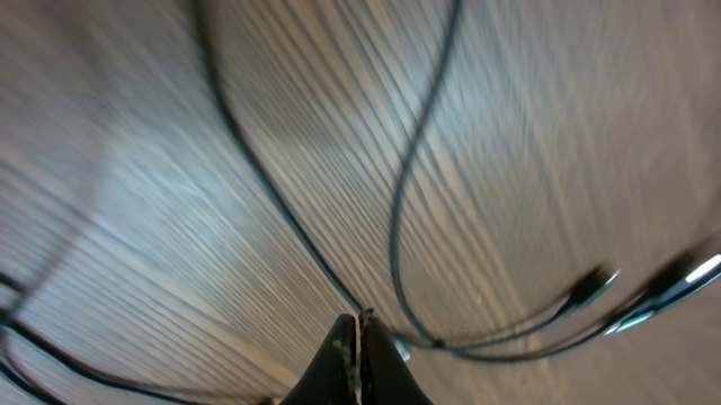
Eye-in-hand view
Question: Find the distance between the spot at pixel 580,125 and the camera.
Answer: approx. 176mm

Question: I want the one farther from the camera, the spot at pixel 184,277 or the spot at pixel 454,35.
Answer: the spot at pixel 184,277

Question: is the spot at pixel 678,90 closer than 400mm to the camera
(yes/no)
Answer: yes

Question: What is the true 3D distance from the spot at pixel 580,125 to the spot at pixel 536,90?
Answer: approx. 32mm

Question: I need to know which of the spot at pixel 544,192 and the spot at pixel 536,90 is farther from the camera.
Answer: the spot at pixel 544,192

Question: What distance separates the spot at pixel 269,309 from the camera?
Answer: approx. 223mm

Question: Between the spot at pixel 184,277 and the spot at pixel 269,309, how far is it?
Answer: approx. 53mm

